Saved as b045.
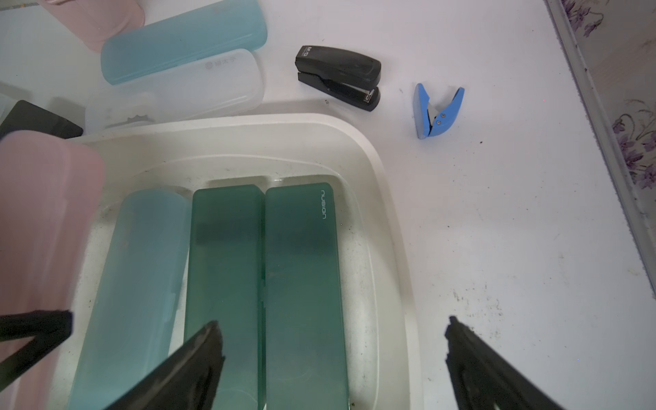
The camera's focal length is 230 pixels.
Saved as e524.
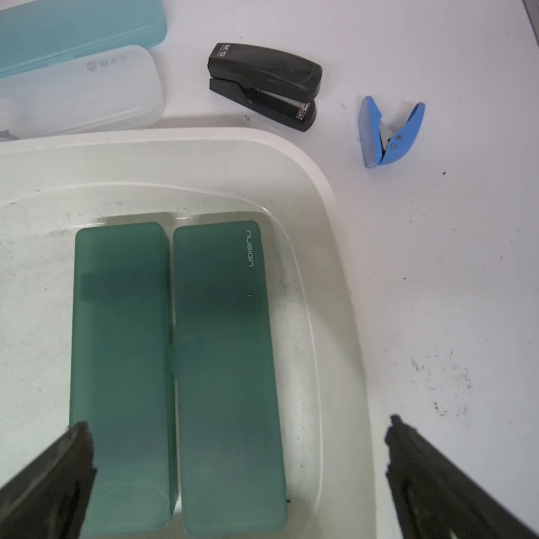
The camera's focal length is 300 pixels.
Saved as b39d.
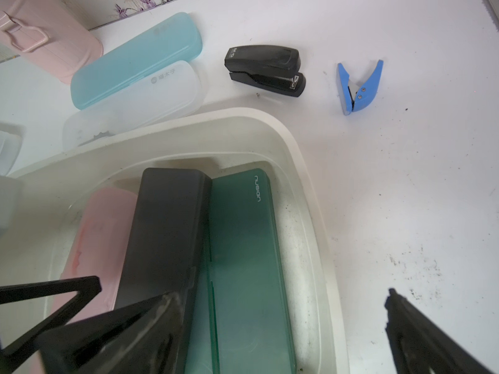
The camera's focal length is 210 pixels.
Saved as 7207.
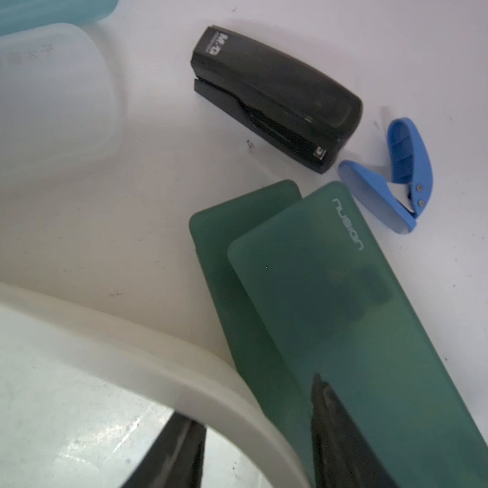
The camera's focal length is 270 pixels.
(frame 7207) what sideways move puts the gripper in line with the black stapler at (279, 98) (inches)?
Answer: About 0.6 in right, I think.
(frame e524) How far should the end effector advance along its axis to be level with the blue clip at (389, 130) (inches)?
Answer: Looks like 8.9 in.
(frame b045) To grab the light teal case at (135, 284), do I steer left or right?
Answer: Going by the photo, left.
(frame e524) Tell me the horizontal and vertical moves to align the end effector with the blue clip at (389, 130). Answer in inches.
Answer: The move is 5.3 in right and 2.8 in up.
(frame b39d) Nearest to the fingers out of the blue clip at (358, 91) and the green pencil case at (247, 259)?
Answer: Go with the green pencil case.
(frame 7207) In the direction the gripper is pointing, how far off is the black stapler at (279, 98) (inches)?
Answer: The black stapler at (279, 98): 4.5 in.
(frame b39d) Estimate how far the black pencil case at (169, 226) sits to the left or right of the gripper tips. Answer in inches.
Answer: Looks like 4.4 in left.
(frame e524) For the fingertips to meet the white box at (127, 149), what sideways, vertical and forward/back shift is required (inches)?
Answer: The fingertips need to go 2.9 in left, 2.5 in up and 6.1 in forward.
